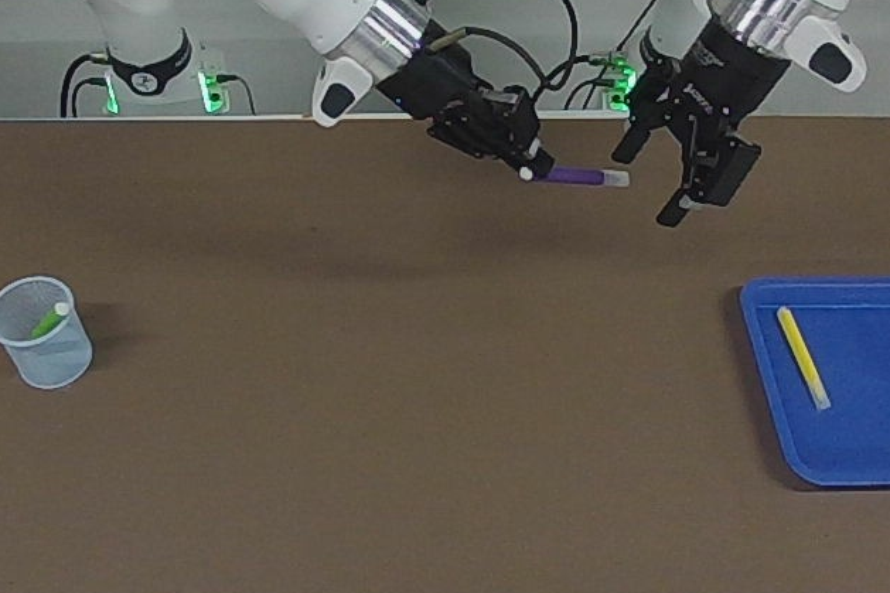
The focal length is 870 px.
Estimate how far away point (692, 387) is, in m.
0.998
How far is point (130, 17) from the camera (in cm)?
120.4
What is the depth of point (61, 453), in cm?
93.9
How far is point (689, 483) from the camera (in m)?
0.932
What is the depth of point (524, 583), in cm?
86.6
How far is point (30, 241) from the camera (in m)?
1.102
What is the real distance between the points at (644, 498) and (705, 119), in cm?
41.4
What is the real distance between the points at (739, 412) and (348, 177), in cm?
57.6
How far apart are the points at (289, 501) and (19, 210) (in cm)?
55.2
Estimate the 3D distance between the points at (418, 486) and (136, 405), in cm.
32.9
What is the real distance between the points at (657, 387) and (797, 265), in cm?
26.9
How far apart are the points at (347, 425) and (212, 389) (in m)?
0.161
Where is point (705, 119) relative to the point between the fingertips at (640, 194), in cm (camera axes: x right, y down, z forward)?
3.5, -5.4, -7.6
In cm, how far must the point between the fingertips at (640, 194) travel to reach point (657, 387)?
29.1
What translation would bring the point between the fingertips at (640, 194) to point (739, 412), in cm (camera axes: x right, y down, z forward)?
15.6, 22.7, 17.9
